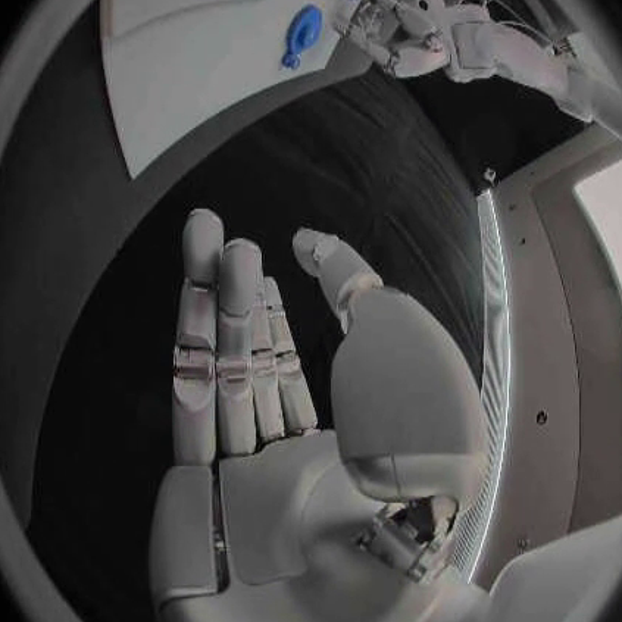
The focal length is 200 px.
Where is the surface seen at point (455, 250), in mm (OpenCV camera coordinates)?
(1182, -409, 1341)

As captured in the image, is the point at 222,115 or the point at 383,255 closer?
the point at 222,115

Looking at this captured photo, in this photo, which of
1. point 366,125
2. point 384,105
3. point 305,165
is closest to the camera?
point 305,165

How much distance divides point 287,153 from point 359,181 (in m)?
0.391

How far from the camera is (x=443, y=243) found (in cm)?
124.9

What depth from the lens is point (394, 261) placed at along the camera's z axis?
3.074 feet

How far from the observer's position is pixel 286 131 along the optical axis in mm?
776

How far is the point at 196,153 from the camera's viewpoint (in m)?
0.197

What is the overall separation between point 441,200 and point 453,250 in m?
0.390

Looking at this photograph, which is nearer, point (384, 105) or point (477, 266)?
point (384, 105)

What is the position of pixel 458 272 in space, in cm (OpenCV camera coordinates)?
(116.3, -25.3, 129.7)

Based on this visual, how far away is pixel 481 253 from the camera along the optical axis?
1.753 metres

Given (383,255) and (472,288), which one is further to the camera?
(472,288)

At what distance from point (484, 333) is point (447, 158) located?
1.756 m

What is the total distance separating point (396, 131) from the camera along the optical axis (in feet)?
4.139

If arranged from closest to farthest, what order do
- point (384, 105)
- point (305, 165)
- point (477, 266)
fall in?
point (305, 165) < point (384, 105) < point (477, 266)

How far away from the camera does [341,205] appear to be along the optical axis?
844mm

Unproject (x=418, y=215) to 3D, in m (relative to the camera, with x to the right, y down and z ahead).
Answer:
(0.705, -0.514, 1.137)

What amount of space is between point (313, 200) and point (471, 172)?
9.769ft

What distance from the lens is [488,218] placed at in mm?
1967

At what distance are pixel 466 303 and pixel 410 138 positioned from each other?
1.240 meters

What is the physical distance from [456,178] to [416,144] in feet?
3.006

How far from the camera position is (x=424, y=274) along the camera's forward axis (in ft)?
3.421
